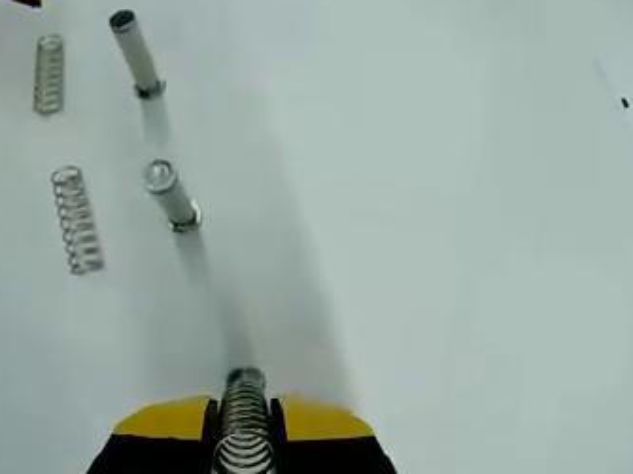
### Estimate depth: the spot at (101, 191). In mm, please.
170 millimetres

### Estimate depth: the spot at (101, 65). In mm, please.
185 millimetres

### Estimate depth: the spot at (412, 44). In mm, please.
221 millimetres

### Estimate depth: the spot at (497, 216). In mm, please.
203 millimetres

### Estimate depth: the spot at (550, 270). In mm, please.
203 millimetres

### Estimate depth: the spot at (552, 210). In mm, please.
212 millimetres

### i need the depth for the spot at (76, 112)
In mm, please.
177 millimetres

